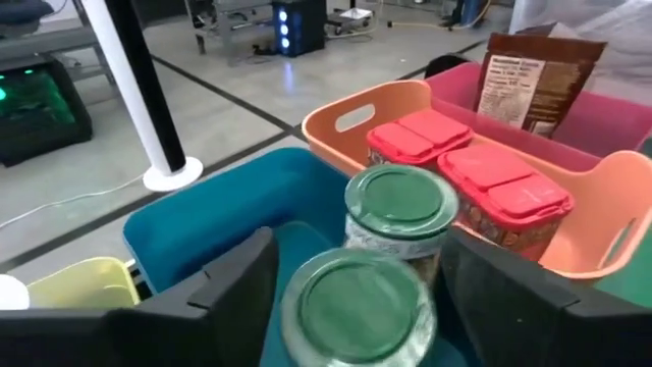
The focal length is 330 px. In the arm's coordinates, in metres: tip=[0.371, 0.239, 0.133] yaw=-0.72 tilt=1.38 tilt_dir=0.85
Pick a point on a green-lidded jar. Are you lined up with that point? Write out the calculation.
Green-lidded jar: at (356, 305)
Where the gripper would land if lowered straight down: (358, 262)
Error right in the image ≈ -0.002 m
Error up in the image ≈ -0.016 m
Image right, in the arm's axes = (cos(yaw), sin(yaw)) = (cos(-0.72), sin(-0.72)) = (0.752, -0.659)
Image up, in the arm's axes = (-sin(yaw), cos(yaw)) = (0.659, 0.752)
Move = error right × image right + error up × image up = -0.002 × (0.752, -0.659) + (-0.016) × (0.659, 0.752) = (-0.012, -0.011) m
New position = tip + move = (0.371, 0.239) + (-0.012, -0.011) = (0.359, 0.228) m
Length of the move = √((-0.012)² + (-0.011)²) = 0.016 m
Lined up (within 0.02 m)? 0.016 < 0.02, so yes
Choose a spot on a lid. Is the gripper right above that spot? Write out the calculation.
Lid: at (305, 326)
Where the gripper would land if lowered straight down: (358, 262)
Error right in the image ≈ -0.017 m
Error up in the image ≈ -0.023 m
Image right, in the arm's axes = (cos(yaw), sin(yaw)) = (cos(-0.72), sin(-0.72)) = (0.752, -0.659)
Image up, in the arm's axes = (-sin(yaw), cos(yaw)) = (0.659, 0.752)
Move = error right × image right + error up × image up = -0.017 × (0.752, -0.659) + (-0.023) × (0.659, 0.752) = (-0.028, -0.006) m
New position = tip + move = (0.371, 0.239) + (-0.028, -0.006) = (0.343, 0.233) m
Length of the move = √((-0.028)² + (-0.006)²) = 0.029 m
Lined up (within 0.02 m)? 0.029 ≥ 0.02, so no
